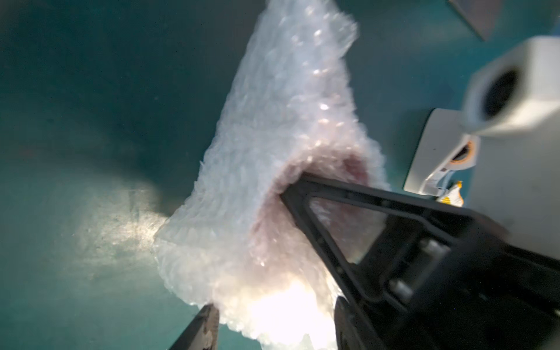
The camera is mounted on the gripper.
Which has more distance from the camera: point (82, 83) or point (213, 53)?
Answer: Point (213, 53)
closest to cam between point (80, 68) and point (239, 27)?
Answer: Point (80, 68)
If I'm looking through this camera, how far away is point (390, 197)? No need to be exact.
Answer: 86 mm
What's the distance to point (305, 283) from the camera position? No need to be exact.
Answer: 98 mm
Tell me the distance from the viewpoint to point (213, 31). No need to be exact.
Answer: 117 mm
